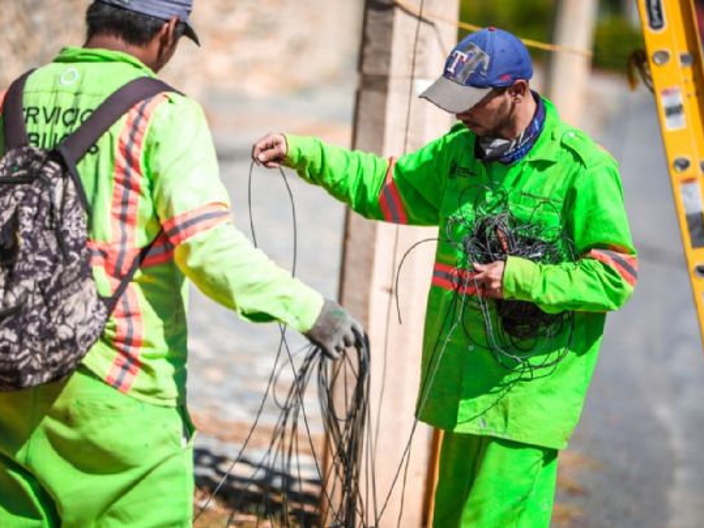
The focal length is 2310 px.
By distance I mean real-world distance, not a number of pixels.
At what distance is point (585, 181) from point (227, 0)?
108 ft

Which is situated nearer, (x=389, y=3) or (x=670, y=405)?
(x=389, y=3)

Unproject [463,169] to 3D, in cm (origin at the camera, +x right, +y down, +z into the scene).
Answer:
(33, -28, 677)

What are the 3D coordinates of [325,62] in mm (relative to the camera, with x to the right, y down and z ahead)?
(-535, -4133, 47295)

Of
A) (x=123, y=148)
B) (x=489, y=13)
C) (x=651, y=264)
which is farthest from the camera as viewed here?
(x=489, y=13)

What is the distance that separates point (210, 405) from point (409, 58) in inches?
178

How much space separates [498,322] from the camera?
262 inches

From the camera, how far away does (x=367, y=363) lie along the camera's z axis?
634 cm

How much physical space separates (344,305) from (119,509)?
10.7 ft

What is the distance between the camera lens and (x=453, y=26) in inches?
339

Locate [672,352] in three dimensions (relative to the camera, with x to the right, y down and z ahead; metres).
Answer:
(2.58, 0.71, 18.67)

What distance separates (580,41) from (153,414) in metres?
19.3

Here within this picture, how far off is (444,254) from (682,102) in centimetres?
130

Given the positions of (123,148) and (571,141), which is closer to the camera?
(123,148)

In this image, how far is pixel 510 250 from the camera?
21.4ft

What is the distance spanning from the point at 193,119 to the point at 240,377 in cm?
845

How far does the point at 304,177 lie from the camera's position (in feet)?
23.8

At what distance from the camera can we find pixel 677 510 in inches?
471

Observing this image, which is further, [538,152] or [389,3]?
[389,3]

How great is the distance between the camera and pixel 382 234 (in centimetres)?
872

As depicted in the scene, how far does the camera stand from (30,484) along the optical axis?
5.80 m

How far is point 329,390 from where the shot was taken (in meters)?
7.30

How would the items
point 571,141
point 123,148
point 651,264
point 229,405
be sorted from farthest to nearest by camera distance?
point 651,264 > point 229,405 > point 571,141 > point 123,148
